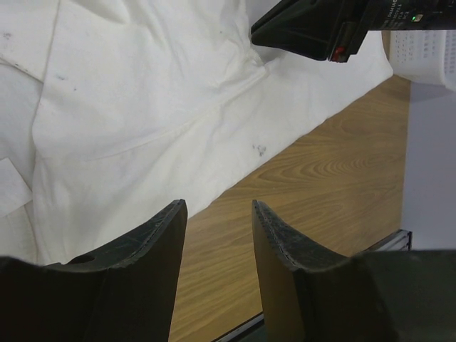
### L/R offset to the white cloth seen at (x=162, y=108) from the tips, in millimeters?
54 millimeters left

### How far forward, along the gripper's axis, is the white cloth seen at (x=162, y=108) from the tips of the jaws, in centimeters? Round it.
Approximately 12 centimeters

